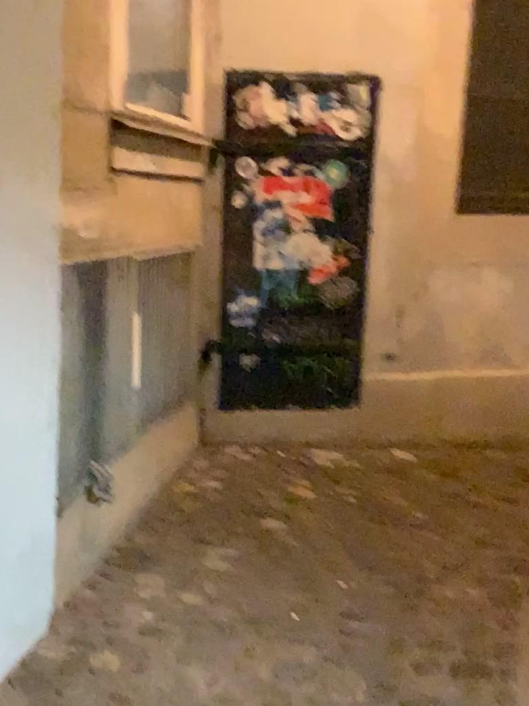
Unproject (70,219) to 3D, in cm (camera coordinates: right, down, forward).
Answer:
(-46, -32, 264)

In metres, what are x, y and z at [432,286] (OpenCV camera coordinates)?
(0.66, -0.26, 4.35)

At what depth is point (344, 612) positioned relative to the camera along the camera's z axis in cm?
296

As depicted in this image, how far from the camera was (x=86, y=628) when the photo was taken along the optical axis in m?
2.73

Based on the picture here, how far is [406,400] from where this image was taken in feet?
14.4

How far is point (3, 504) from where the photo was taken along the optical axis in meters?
2.35

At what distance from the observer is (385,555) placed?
338 centimetres

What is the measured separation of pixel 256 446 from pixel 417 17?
170cm

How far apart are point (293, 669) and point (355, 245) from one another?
6.70ft

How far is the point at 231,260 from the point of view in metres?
4.17

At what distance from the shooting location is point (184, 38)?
12.9 feet

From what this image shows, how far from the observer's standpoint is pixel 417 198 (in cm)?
428

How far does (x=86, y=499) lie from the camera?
2.87 m

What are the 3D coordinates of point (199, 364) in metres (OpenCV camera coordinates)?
(-0.24, 0.04, 4.08)
